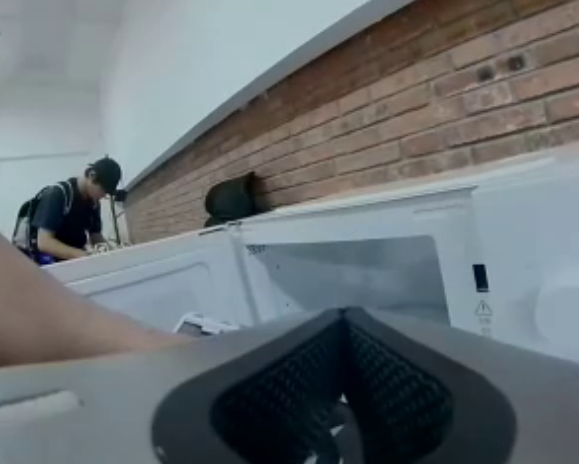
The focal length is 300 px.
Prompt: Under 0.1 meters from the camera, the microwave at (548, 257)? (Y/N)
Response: N.

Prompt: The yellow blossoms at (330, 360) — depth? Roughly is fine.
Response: I can't spot any yellow blossoms.

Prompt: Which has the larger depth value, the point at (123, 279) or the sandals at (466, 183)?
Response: No sandals in view, so I can't say.

